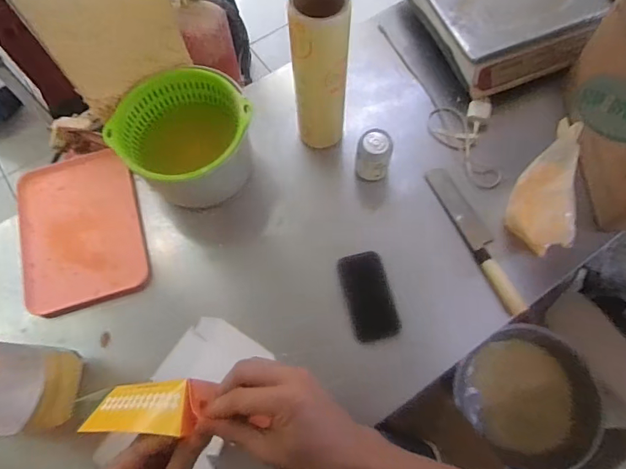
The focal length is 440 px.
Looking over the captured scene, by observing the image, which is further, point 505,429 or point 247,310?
point 505,429

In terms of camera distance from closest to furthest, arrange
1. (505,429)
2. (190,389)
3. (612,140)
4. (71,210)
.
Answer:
(190,389)
(612,140)
(71,210)
(505,429)

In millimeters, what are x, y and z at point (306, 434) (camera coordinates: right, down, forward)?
(-5, 151, 334)

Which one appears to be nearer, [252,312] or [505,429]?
[252,312]

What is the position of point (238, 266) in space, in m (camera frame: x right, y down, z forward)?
(-0.146, 0.063, 0.862)

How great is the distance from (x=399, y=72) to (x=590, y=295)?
803 millimetres

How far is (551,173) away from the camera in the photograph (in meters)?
0.722

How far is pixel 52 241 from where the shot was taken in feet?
2.793

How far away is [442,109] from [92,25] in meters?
0.669

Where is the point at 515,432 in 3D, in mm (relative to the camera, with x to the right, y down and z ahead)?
(620, 608, 1351)

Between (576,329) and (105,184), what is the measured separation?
154.7 cm

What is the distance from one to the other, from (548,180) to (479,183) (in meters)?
0.167

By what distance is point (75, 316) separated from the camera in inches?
31.58

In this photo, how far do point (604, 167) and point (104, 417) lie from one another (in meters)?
0.883

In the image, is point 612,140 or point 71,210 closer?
point 612,140

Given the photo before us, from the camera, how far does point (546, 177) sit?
738mm

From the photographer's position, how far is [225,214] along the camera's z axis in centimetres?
85.1

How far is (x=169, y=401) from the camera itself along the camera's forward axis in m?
0.375

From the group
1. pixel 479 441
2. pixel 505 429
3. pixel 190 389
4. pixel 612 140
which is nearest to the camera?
pixel 190 389

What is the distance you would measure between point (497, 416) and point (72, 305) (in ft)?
4.055

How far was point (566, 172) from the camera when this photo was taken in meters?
0.668

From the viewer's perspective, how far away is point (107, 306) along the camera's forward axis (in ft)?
2.619

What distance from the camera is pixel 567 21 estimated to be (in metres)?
0.918
